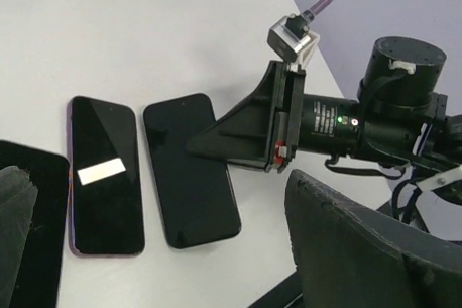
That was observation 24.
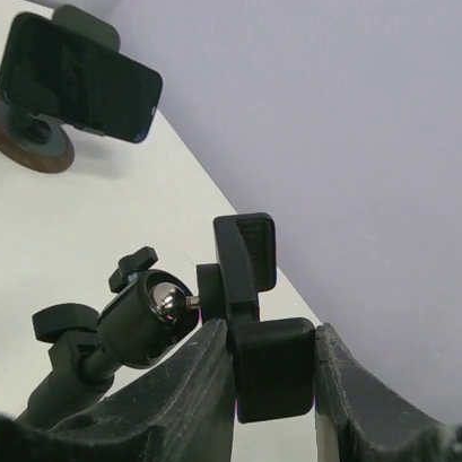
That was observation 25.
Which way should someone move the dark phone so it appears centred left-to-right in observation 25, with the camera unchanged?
right
